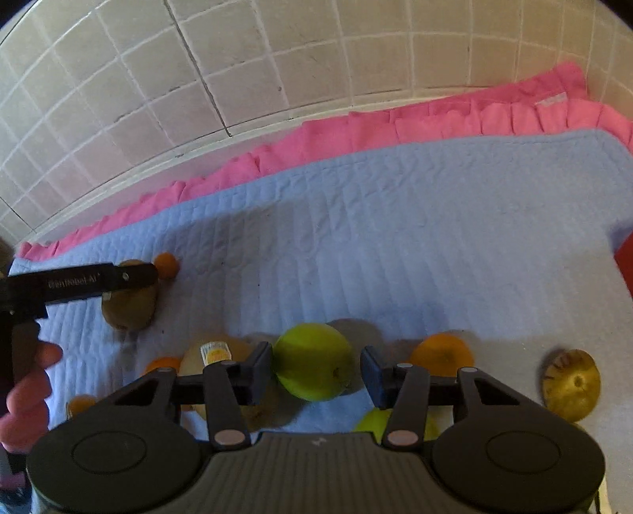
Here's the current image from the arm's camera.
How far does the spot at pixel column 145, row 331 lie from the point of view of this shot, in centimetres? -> The depth is 22.8 centimetres.
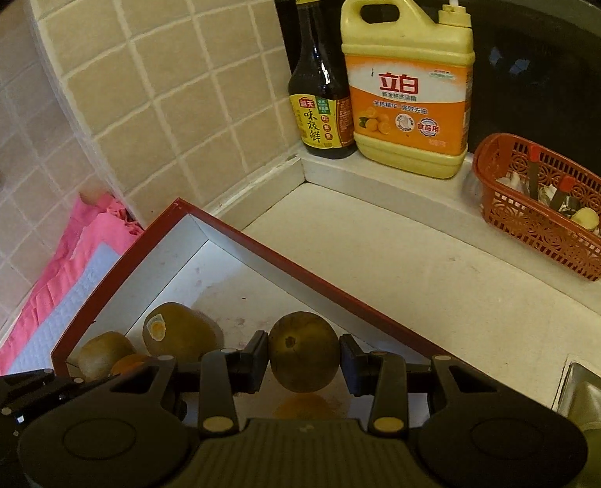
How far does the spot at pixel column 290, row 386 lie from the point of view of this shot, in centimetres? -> The depth is 12.0 centimetres.
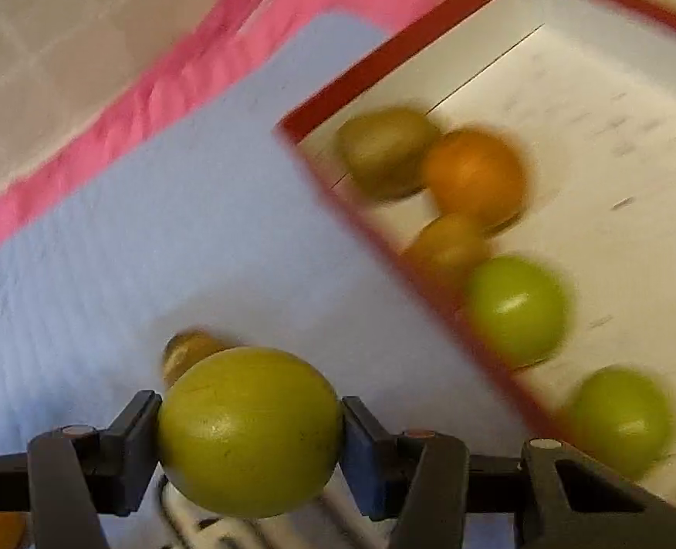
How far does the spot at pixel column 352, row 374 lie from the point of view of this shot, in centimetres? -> The depth is 29.6 centimetres.
